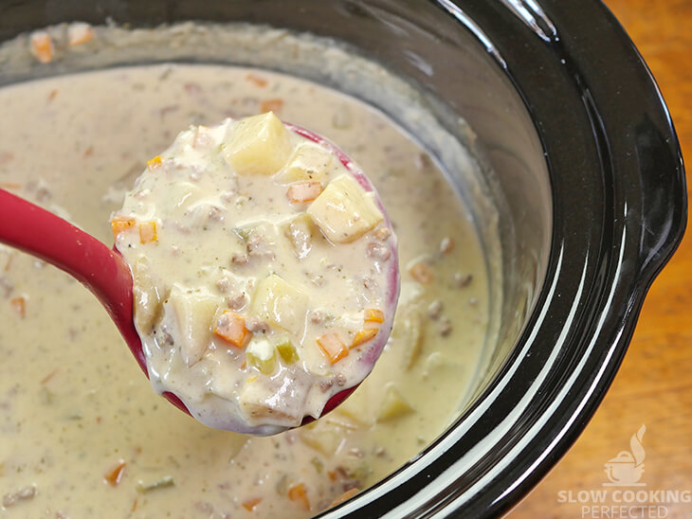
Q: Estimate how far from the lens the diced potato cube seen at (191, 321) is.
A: approx. 12.2 inches
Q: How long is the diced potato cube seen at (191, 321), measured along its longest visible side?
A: approx. 0.8 inches
